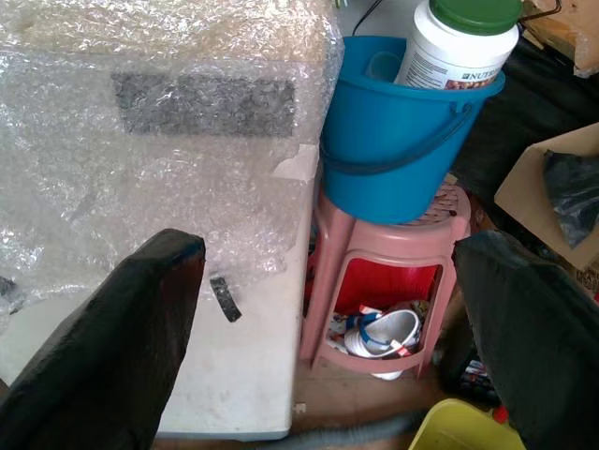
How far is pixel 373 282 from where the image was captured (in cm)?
79.2

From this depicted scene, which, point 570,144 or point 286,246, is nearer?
point 286,246

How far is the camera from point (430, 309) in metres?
0.794

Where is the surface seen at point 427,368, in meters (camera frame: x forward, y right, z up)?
(0.872, 0.308, -0.354)

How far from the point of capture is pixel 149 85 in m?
0.287

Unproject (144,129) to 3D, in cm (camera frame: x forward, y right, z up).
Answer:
(30.3, -12.1, 7.0)

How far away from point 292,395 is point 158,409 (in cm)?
63.7

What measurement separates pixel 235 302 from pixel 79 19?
301mm

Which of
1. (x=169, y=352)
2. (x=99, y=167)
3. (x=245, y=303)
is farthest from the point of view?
(x=245, y=303)

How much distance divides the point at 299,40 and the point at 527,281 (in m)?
0.256

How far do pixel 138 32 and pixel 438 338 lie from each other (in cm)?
84.8

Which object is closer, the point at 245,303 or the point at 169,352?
the point at 169,352

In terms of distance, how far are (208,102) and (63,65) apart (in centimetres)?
10.5

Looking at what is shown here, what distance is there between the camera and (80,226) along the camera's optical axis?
0.340 meters

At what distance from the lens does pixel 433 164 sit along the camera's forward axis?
55.3 centimetres

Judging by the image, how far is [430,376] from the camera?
34.41 inches

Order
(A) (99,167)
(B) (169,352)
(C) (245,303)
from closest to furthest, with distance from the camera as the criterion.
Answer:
(B) (169,352) < (A) (99,167) < (C) (245,303)

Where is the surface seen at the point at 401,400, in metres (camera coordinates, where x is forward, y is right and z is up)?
(0.847, 0.240, -0.416)

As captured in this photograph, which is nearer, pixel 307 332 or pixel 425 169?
pixel 425 169

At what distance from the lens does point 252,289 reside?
422 mm

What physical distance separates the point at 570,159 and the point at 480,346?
689mm

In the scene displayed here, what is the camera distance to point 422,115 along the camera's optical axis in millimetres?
498

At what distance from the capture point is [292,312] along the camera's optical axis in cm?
47.5
